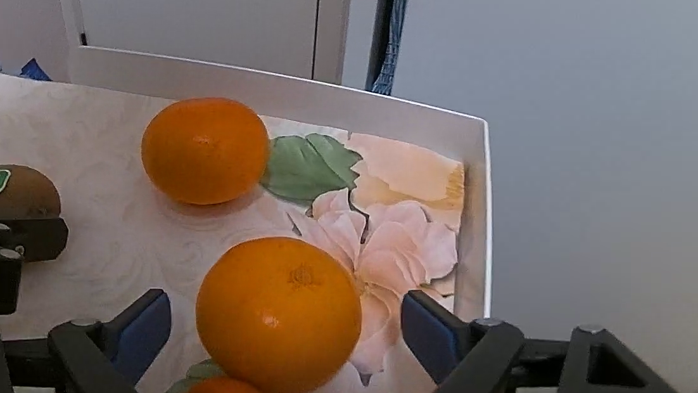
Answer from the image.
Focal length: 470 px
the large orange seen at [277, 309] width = 6cm
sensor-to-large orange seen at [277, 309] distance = 15cm
